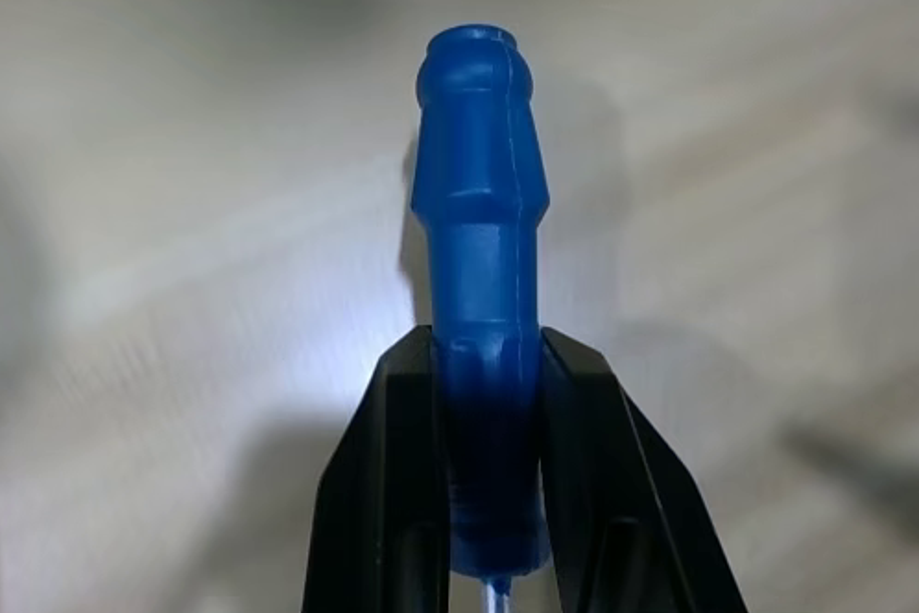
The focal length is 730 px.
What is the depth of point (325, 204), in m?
0.143
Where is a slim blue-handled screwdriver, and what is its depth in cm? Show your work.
Position in the image: (480, 237)
Edges: (479, 26), (479, 578)
Apparent size = 578 - 26 = 552 px
Real size ≈ 8.9 cm
Distance = focal length × real size / apparent size = 730 × 8.9 / 552 = 11.8 cm
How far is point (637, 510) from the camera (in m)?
0.084
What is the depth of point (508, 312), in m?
0.114
